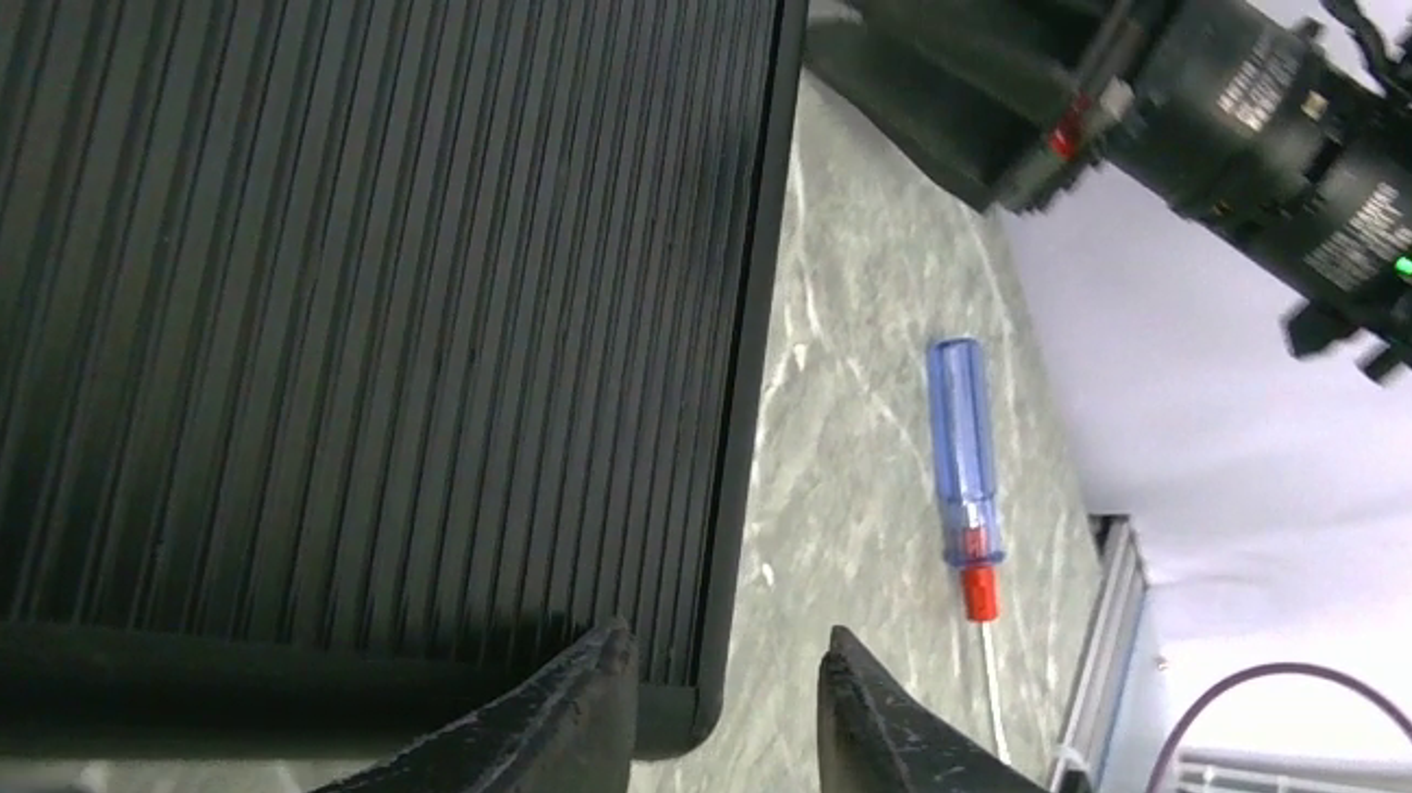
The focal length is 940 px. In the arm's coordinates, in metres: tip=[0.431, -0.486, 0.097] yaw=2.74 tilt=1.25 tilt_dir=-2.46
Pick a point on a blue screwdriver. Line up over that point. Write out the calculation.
Blue screwdriver: at (955, 358)
Going straight down, the gripper lands at: (653, 637)
Error right in the image ≈ 0.239 m
Error up in the image ≈ 0.115 m
Image right, in the arm's axes = (cos(yaw), sin(yaw)) = (cos(2.74), sin(2.74)) = (-0.920, 0.391)
Image up, in the arm's axes = (-sin(yaw), cos(yaw)) = (-0.391, -0.920)
Move = error right × image right + error up × image up = 0.239 × (-0.920, 0.391) + 0.115 × (-0.391, -0.920) = (-0.265, -0.012) m
Goal = tip + move = (0.431, -0.486) + (-0.265, -0.012) = (0.166, -0.498) m
Length of the move = √((-0.265)² + (-0.012)²) = 0.265 m
Lined up before the move (within 0.02 m)? 0.265 ≥ 0.02, so no
